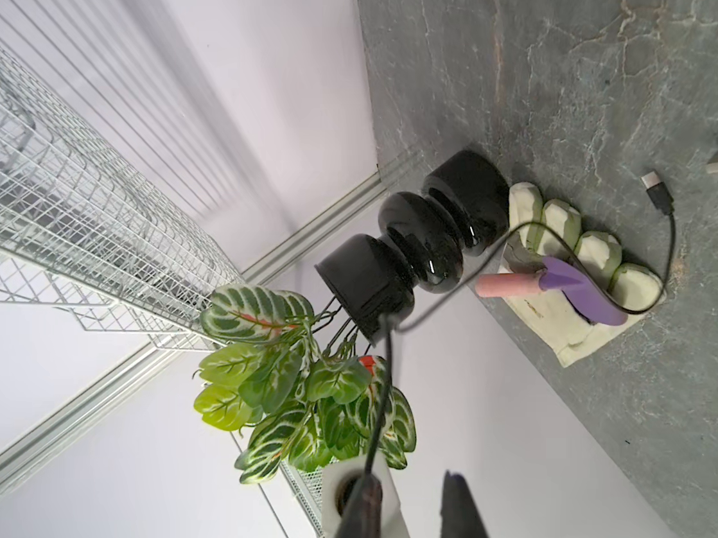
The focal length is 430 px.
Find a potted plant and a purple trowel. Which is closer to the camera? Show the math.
Potted plant: at (293, 387), depth ≈ 32.3 cm
Purple trowel: at (562, 277), depth ≈ 39.0 cm
Comparison: 32.3 < 39.0
Closer to the camera: potted plant
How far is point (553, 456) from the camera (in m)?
0.662
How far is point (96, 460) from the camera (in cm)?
69.9
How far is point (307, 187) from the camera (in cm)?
69.6
